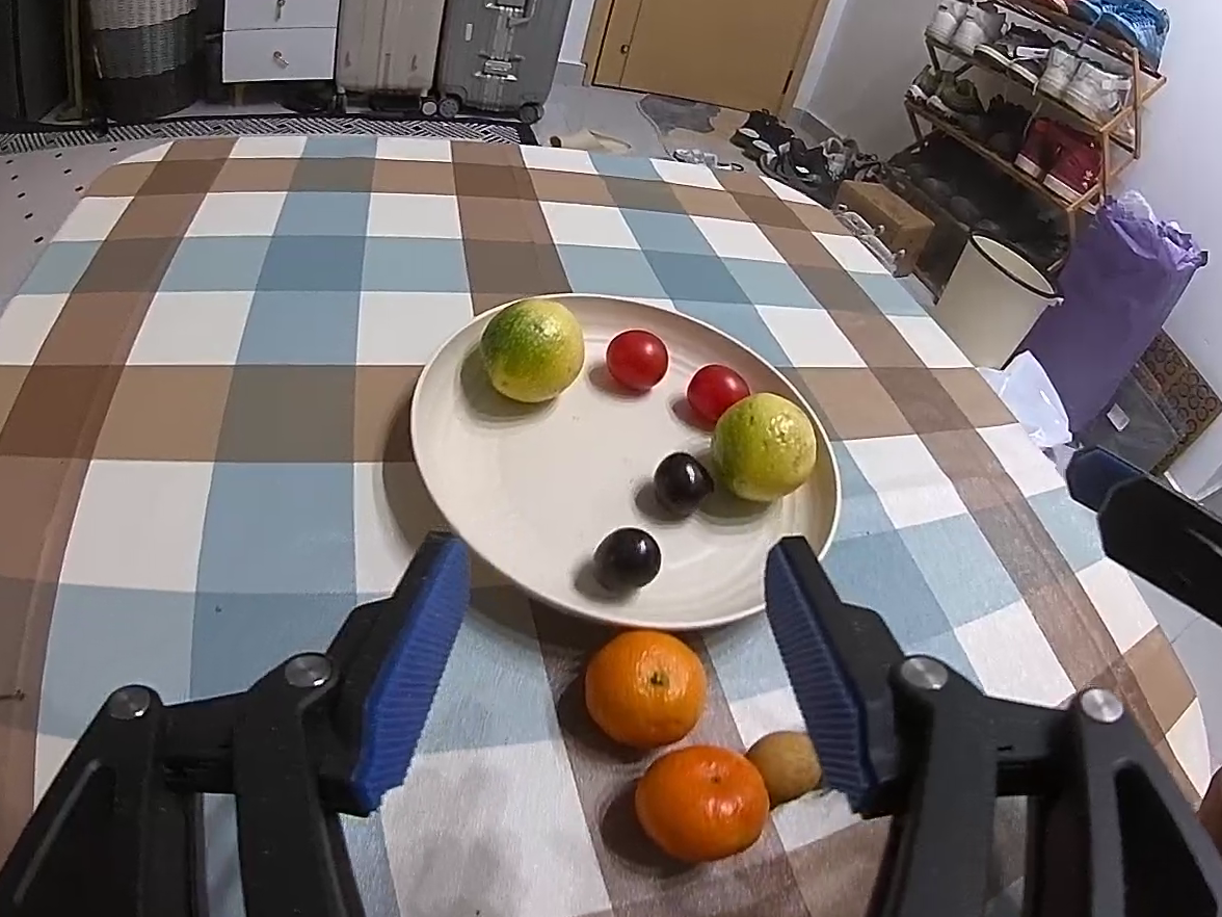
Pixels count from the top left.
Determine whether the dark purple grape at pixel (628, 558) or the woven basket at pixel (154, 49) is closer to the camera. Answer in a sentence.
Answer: That would be the dark purple grape.
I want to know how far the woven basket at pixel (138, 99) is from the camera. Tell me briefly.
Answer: 52.8 in.
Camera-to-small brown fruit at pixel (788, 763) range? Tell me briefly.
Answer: Somewhere near 7.1 in.
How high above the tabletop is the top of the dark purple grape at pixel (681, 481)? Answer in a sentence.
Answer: Its top is 1.0 in up.
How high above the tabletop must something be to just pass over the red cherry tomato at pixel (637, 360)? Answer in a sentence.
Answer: It reaches 1.2 in.
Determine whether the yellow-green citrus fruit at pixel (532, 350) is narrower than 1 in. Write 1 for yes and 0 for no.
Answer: 0
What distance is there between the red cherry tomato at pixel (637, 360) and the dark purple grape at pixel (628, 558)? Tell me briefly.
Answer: ~4.7 in
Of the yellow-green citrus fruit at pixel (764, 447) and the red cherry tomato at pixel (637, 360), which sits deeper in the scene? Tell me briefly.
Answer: The red cherry tomato, I'd say.
